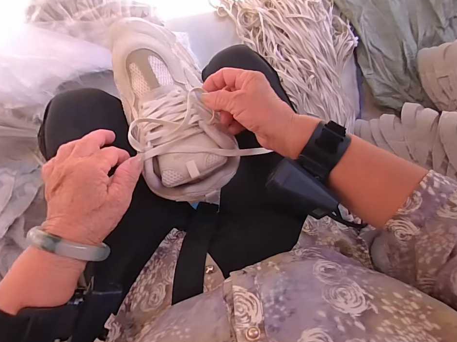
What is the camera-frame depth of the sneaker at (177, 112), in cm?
37.0
